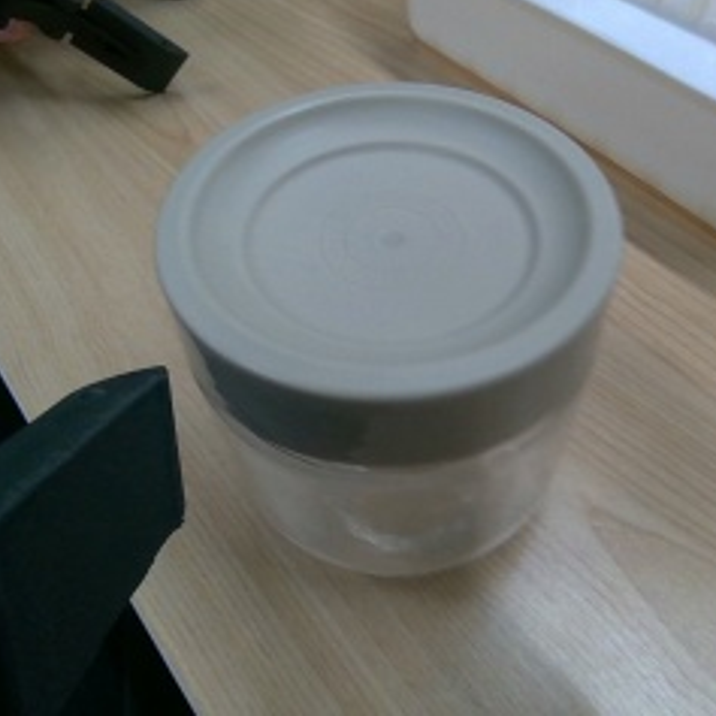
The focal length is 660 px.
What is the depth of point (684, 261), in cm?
22.8
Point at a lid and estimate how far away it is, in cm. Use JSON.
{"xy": [394, 222], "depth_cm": 11.8}
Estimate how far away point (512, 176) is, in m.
0.122
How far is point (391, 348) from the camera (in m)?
0.099
